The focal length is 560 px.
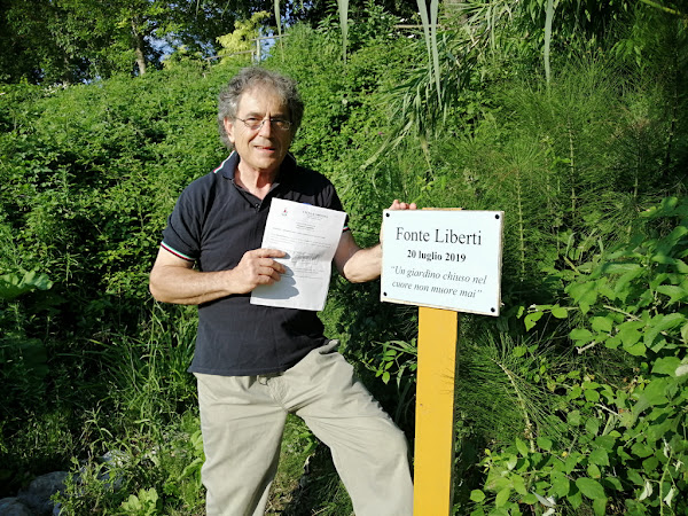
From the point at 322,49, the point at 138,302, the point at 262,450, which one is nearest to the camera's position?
the point at 262,450

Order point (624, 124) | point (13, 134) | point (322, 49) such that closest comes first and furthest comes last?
point (624, 124), point (13, 134), point (322, 49)

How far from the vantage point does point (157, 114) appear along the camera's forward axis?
741cm

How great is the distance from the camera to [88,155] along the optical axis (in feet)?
16.9

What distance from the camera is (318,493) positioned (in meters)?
2.61

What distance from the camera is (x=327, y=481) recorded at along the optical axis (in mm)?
2613

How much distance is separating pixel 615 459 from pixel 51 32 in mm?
23679

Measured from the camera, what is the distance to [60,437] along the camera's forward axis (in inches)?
119

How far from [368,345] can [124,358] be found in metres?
1.66

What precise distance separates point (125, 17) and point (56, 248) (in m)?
16.5

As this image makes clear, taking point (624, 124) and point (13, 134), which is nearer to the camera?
point (624, 124)

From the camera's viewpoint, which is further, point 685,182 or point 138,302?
point 138,302

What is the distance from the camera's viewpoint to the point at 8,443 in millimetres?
2951

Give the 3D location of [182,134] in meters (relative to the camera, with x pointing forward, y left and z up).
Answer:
(6.18, 1.78, 1.36)

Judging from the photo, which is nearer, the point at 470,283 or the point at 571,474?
the point at 470,283

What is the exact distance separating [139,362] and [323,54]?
16.2 ft

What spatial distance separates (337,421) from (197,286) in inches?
25.5

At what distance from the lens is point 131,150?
5543 mm

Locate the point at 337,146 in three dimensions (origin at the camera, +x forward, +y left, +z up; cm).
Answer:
(516, 6, 103)

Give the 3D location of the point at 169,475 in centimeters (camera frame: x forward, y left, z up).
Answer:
(274, 86, -106)

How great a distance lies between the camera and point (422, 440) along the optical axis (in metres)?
1.61

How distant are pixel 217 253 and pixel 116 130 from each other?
15.1 feet

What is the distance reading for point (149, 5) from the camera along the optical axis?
1798 centimetres
